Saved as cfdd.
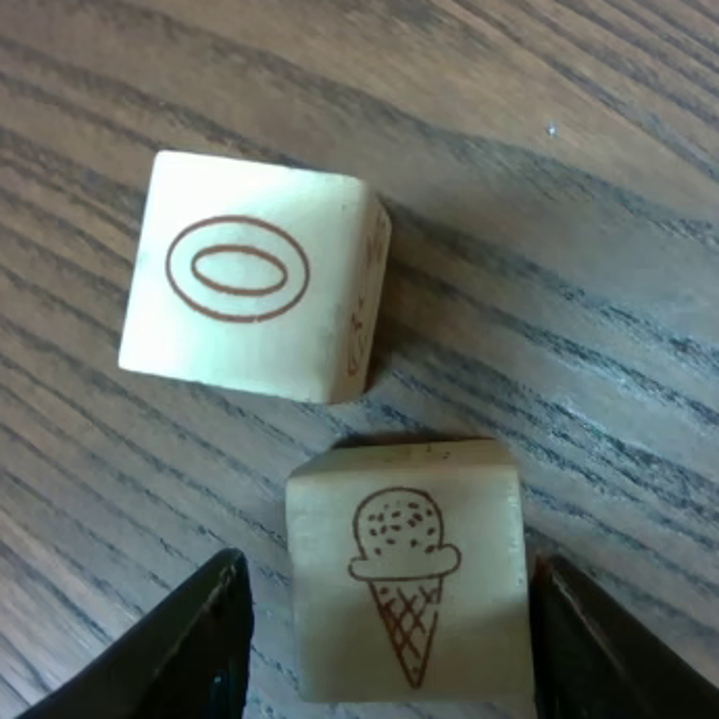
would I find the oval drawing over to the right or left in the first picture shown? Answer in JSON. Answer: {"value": "left"}
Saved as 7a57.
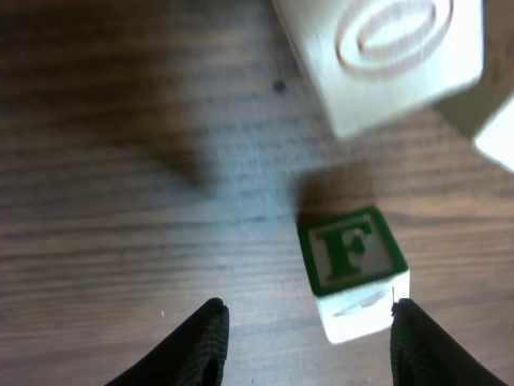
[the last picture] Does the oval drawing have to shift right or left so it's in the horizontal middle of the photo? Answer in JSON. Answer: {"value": "left"}
